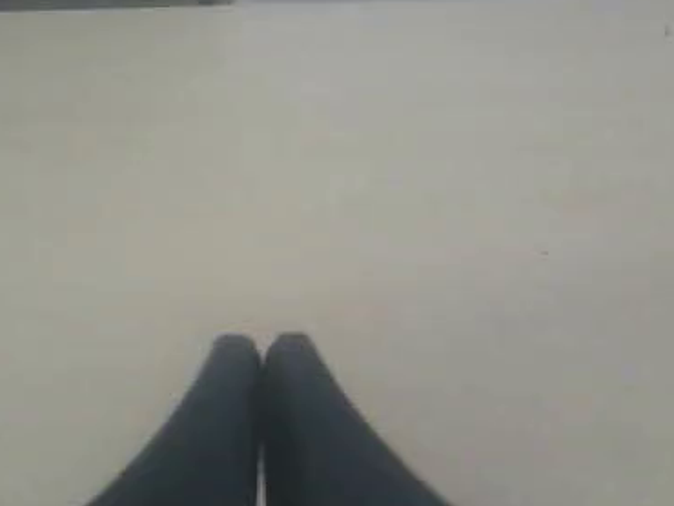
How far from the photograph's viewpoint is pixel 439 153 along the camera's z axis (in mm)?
505

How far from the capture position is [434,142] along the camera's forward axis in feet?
1.694

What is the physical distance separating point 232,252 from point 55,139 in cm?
16.5

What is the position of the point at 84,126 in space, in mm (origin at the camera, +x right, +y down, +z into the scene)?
(-157, -78, 543)

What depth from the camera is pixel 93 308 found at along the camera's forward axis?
40.8 cm

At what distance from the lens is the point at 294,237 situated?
44.7 centimetres

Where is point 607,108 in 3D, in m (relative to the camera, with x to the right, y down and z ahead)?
(0.159, -0.086, 0.541)

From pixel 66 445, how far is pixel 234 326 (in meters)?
0.087

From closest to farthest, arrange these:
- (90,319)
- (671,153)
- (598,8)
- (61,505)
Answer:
1. (61,505)
2. (90,319)
3. (671,153)
4. (598,8)

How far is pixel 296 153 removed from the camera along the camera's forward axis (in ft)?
1.672

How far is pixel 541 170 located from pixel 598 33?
0.608ft

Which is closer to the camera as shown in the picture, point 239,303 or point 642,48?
point 239,303

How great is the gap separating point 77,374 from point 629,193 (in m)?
0.285

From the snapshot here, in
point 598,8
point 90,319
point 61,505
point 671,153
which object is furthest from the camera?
point 598,8

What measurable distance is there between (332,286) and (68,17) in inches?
15.47

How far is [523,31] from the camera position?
631mm

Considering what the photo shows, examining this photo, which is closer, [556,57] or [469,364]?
[469,364]

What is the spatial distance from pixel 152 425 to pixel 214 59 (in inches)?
13.03

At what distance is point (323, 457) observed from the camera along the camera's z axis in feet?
0.273

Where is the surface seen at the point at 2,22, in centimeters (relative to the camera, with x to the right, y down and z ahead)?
(-26.3, -18.1, 67.9)

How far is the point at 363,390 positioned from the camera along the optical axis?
1.197ft

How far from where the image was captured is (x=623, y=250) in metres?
0.433

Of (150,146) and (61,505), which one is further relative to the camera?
(150,146)
